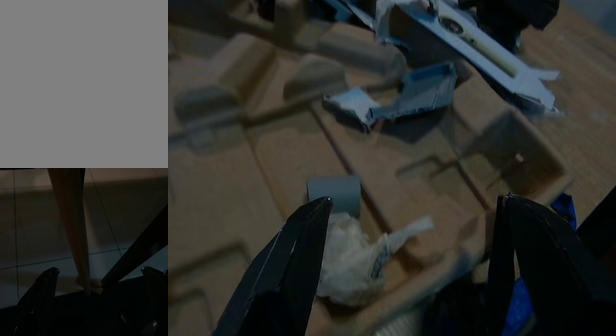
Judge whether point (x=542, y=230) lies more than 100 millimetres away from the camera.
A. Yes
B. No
B
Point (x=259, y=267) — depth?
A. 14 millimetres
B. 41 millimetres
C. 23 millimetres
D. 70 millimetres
D
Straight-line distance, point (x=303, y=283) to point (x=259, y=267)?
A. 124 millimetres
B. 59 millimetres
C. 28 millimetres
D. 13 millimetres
D
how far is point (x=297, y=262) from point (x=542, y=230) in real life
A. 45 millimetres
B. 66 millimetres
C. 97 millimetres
B
